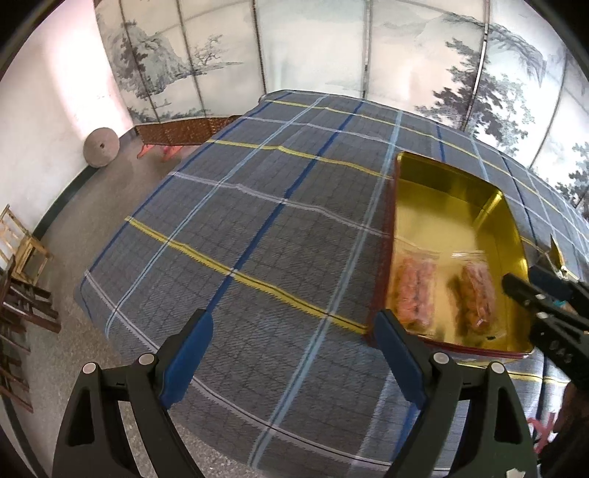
<question>Does pixel x=334, y=79 appear closer to the camera than pixel x=196, y=224 in this picture?</question>
<answer>No</answer>
<question>Does pixel x=288, y=417 appear closer to the camera than pixel x=469, y=254 in this picture?</question>
<answer>Yes</answer>
<question>Does pixel x=121, y=256 appear closer to the camera than pixel x=131, y=395 in this picture?</question>
<answer>No</answer>
<question>How much distance separates the camera from pixel x=268, y=238?</question>
<answer>I'd estimate 24.3 centimeters.</answer>
